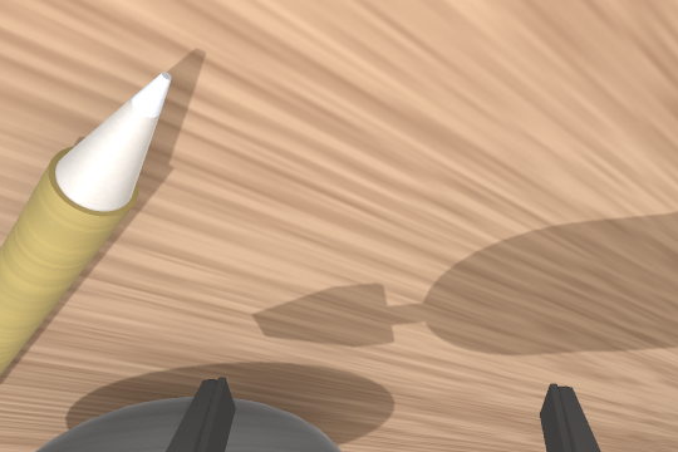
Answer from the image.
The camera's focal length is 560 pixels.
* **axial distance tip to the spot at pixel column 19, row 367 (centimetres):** 1.4
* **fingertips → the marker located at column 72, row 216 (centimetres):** 8.0
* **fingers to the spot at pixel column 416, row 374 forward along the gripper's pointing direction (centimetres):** 3.7
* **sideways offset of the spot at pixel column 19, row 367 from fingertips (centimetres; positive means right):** -10.1
